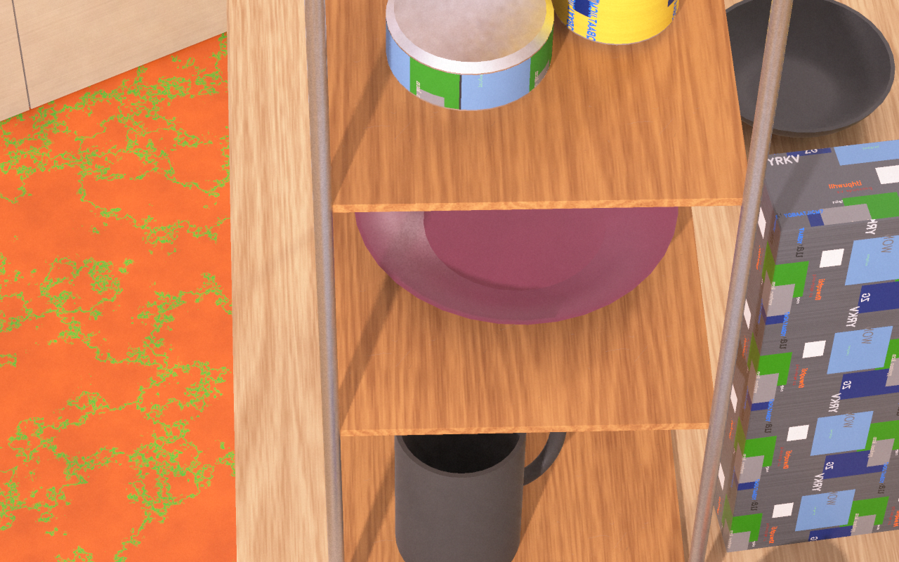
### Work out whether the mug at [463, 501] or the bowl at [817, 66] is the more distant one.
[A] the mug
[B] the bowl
[B]

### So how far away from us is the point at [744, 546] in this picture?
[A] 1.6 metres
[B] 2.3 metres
[A]

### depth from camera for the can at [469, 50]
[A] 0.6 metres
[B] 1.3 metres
[B]

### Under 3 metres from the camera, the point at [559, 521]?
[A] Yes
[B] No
[A]

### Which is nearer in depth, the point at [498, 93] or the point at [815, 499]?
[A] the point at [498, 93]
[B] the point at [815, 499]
[A]

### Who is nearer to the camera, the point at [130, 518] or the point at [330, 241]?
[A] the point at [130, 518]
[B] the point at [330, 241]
[B]

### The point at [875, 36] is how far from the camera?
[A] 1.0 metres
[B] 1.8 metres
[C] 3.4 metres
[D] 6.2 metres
[B]

